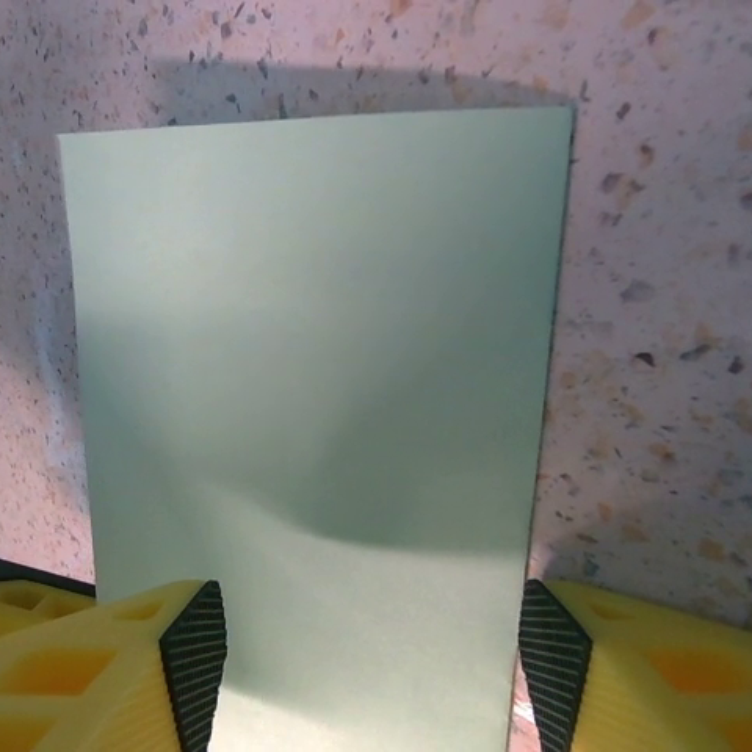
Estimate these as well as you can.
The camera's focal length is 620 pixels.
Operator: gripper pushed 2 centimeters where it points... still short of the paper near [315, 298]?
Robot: Yep
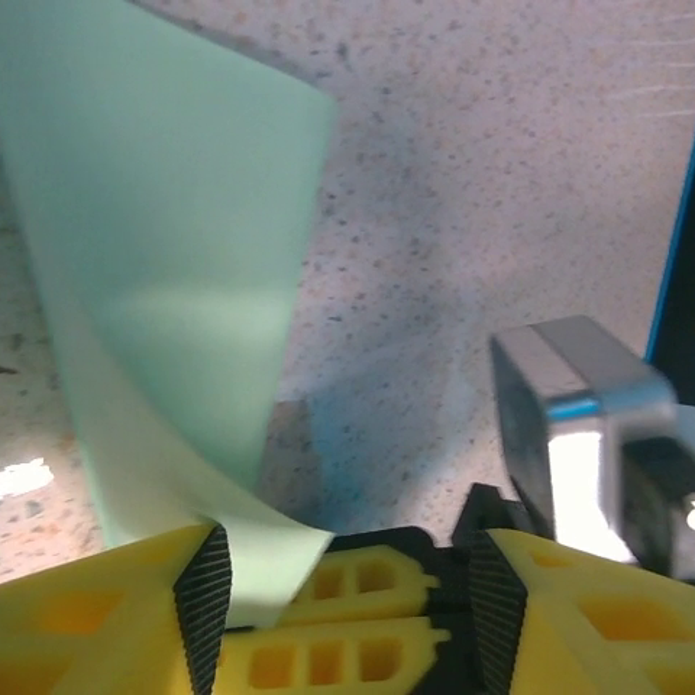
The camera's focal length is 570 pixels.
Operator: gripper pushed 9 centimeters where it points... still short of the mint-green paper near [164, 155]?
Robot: Nope
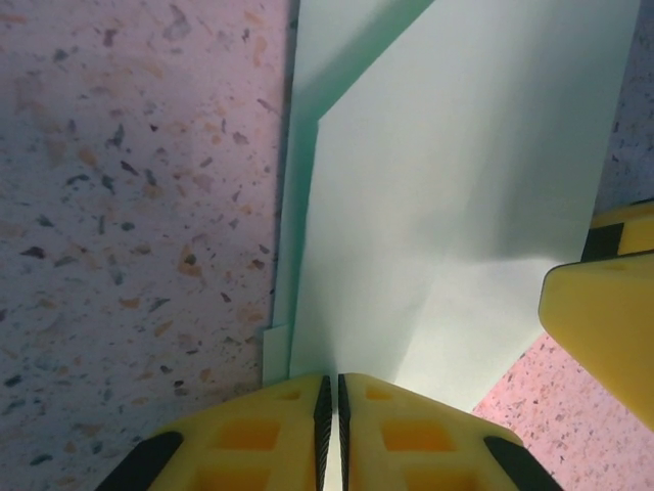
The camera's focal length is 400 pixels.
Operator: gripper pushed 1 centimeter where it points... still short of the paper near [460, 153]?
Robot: Yep
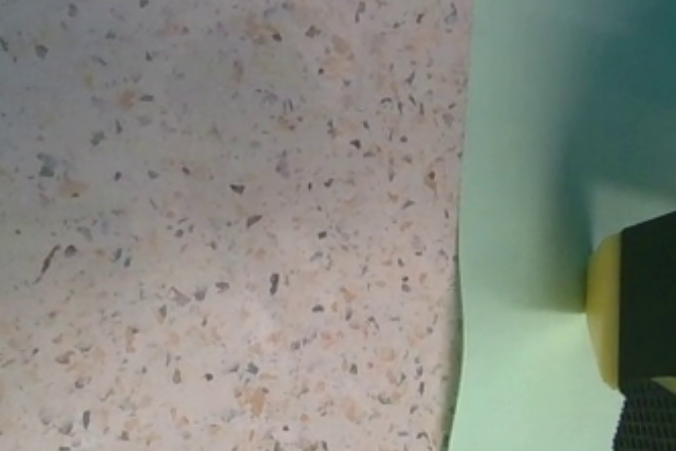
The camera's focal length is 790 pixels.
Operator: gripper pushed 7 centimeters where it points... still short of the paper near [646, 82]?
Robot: Yep
